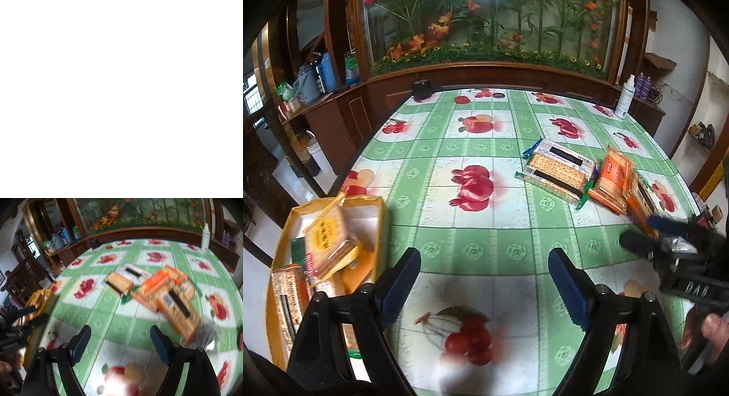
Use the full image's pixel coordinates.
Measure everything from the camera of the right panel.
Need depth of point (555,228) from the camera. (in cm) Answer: 22.5 centimetres
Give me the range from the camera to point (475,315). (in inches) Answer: 6.4 inches
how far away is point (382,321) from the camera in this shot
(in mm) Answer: 59 millimetres
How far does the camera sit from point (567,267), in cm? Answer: 8.9 centimetres
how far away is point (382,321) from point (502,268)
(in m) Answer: 0.151 metres
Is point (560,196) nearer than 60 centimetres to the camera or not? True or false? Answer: True
